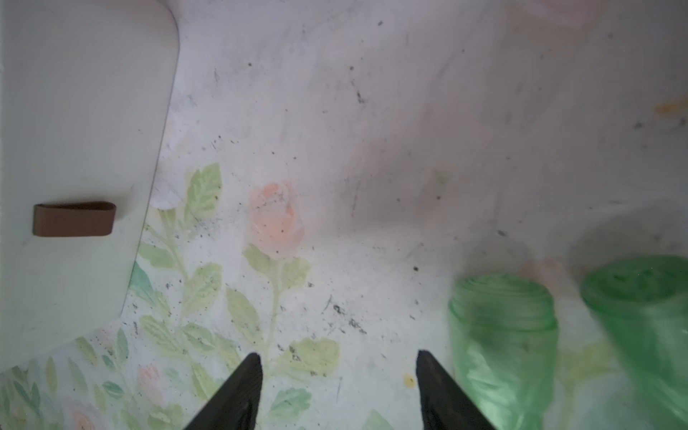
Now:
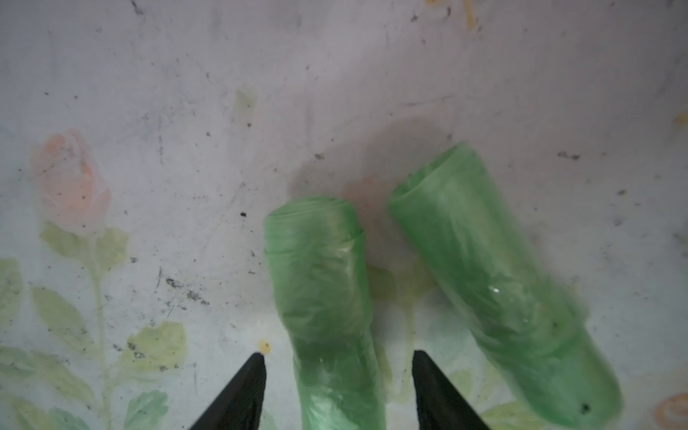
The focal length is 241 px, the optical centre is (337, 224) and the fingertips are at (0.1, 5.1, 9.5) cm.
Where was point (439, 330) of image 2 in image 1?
[601, 415]
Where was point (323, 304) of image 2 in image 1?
[513, 377]
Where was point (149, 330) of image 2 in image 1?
[309, 341]
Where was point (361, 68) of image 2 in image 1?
[566, 164]
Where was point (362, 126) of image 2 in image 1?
[555, 214]
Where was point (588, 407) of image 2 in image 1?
out of view
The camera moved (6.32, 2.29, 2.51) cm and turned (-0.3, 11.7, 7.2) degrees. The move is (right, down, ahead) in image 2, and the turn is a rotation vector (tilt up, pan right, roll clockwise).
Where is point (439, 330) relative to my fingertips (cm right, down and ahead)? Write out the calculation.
Match in image 1: (601, 415)
Lens distortion: small
Without the rotation = (601, 415) rotated by (0.3, -11.7, -7.2) degrees = (527, 354)
Disparity in x = 527 - 439 = 88 px
Pixels from centre = 527 - 337 = 190 px
Depth = (focal length × move right - pixels from centre × move ahead) / disparity = (241 × 6.32 - 190 × 2.51) / 88 = (1523.12 - 476.9) / 88 = 1046.22 / 88 = 11.9 cm
Right of the camera ≈ 5.0 cm
Down from the camera ≈ 4.8 cm
Offset = (right, down, depth) - fingertips = (5.0, 4.8, 11.9) - (0.1, 5.1, 9.5) = (4.9, -0.3, 2.4) cm
Between the fingers? no
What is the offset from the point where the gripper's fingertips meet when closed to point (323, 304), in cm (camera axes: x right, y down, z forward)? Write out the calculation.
Match in image 1: (513, 377)
Lens distortion: small
Without the rotation = (513, 377) rotated by (0.3, -11.7, -7.2) degrees = (461, 340)
Disparity in x = 461 - 323 = 138 px
Pixels from centre = 461 - 337 = 124 px
Depth = (focal length × move right - pixels from centre × move ahead) / disparity = (241 × 6.32 - 124 × 2.51) / 138 = (1523.12 - 311.24) / 138 = 1211.88 / 138 = 8.8 cm
Right of the camera ≈ -0.5 cm
Down from the camera ≈ 2.7 cm
Offset = (right, down, depth) - fingertips = (-0.5, 2.7, 8.8) - (0.1, 5.1, 9.5) = (-0.6, -2.4, -0.7) cm
Between the fingers? no
